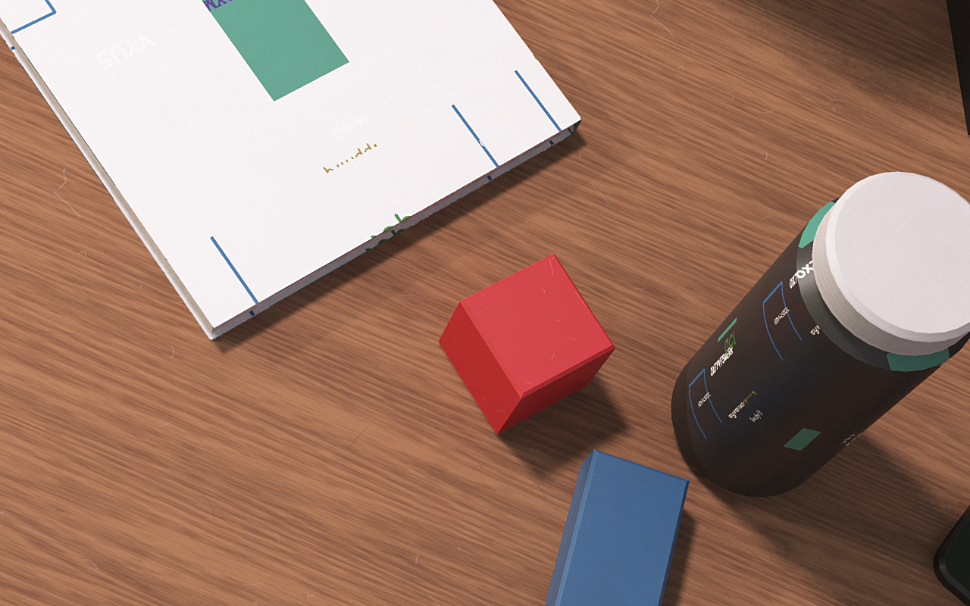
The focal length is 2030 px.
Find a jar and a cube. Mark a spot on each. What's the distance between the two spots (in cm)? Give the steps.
Jar: at (830, 335), depth ≈ 60.6 cm
Cube: at (525, 343), depth ≈ 68.8 cm
Difference across the image ≈ 8.9 cm
Depth difference = 68.8 − 60.6 = 8.2 cm
Total distance = √(difference across the image² + depth difference²) = √(8.9² + 8.2²) = 12.1 cm
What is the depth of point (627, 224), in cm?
76.0
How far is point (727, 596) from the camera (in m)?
0.711
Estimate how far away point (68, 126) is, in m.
0.724
